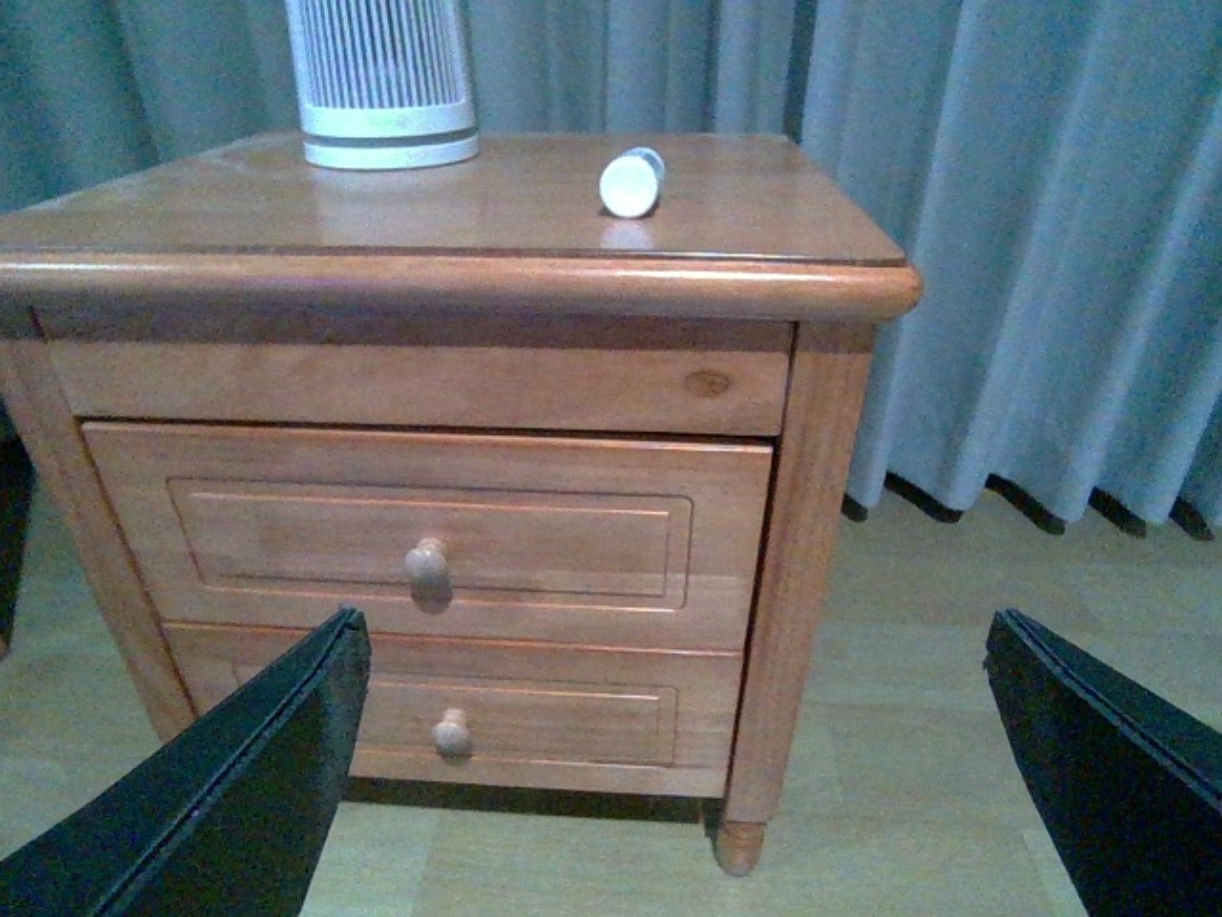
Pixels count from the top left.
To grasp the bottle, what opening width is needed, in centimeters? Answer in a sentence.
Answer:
The real width of the bottle is roughly 2.9 centimetres.
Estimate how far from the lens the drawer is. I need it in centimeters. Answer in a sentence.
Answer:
The distance between the camera and the drawer comes out to 43.0 centimetres.
